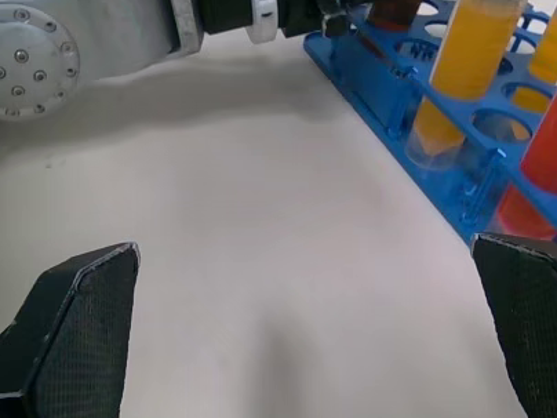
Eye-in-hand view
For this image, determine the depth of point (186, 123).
About 29.2 centimetres.
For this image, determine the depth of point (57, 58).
About 23.4 centimetres.
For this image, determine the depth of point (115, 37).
About 24.2 centimetres.
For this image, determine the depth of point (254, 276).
About 21.8 centimetres.
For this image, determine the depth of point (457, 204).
About 26.5 centimetres.
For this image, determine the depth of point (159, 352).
About 18.5 centimetres.
